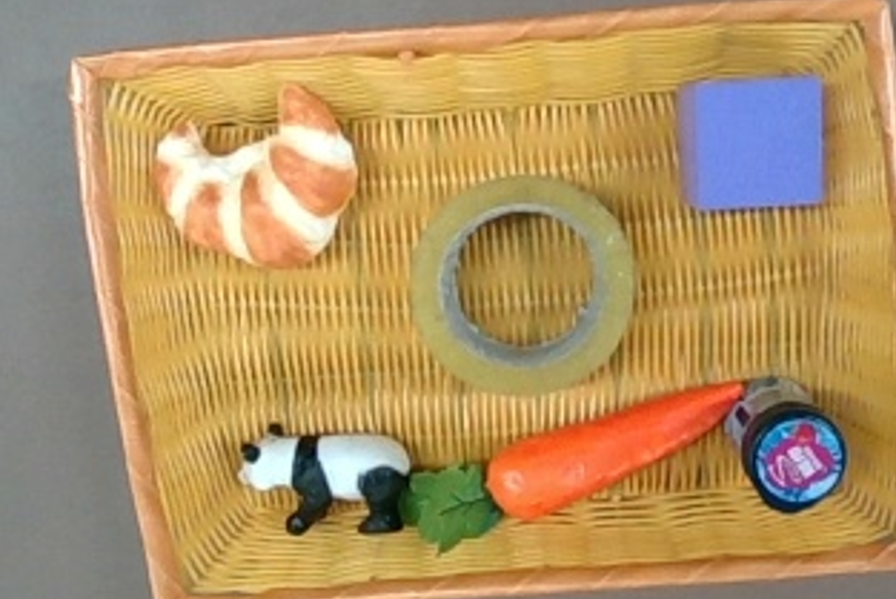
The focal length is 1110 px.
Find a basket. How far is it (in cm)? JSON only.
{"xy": [221, 345], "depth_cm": 59.8}
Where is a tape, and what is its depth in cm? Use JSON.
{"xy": [513, 371], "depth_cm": 56.0}
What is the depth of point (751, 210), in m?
0.589
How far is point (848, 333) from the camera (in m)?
0.577
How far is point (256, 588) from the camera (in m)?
0.563
